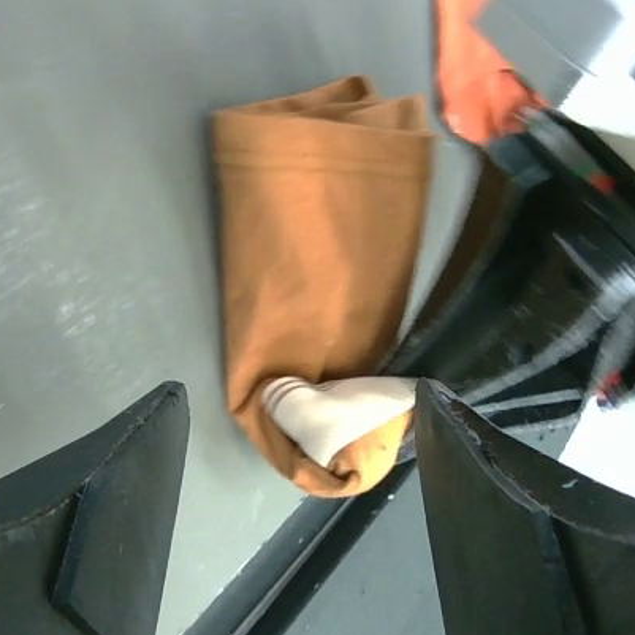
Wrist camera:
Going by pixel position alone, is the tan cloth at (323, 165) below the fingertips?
Nope

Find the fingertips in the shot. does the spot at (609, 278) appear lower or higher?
Higher

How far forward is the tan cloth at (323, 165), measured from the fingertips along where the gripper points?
Around 9.5 cm

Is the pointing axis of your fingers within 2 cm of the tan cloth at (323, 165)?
Yep

